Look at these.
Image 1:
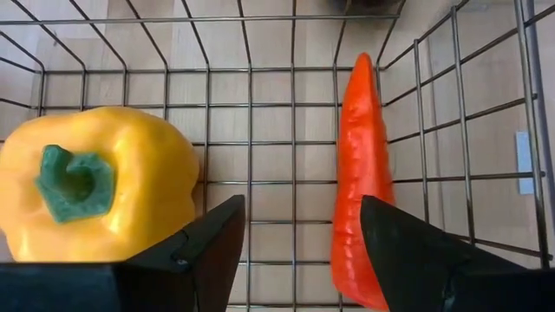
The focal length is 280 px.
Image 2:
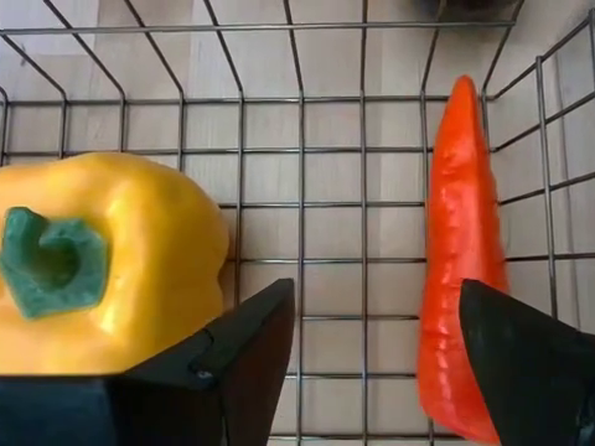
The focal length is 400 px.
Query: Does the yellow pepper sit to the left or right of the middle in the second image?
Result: left
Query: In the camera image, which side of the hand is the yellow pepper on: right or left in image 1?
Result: left
